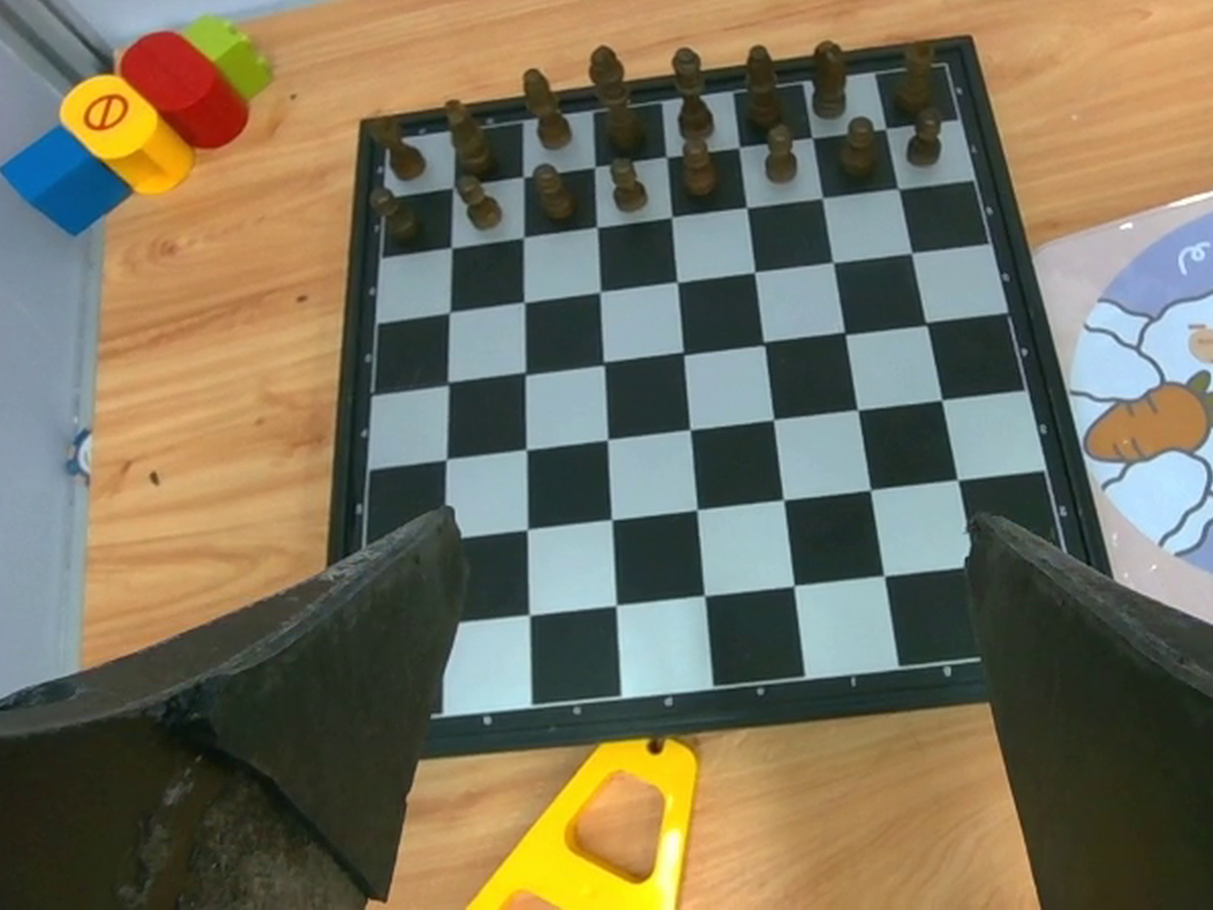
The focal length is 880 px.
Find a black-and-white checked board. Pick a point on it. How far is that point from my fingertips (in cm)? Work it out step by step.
Where the fingertips would meet: at (714, 533), depth ≈ 14.9 cm
Black-and-white checked board: at (716, 391), depth ≈ 37.8 cm
Forward = object depth − fingertip depth = 37.8 − 14.9 = 22.9 cm
Right of the fingertips ≈ -0.1 cm
Down from the fingertips ≈ -3.4 cm
Straight-line distance = √(forward² + right² + down²) = √(22.9² + (-0.1)² + (-3.4)²) = 23.2 cm
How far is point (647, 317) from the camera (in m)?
0.394
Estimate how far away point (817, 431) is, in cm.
36.8
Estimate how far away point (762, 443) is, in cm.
36.7
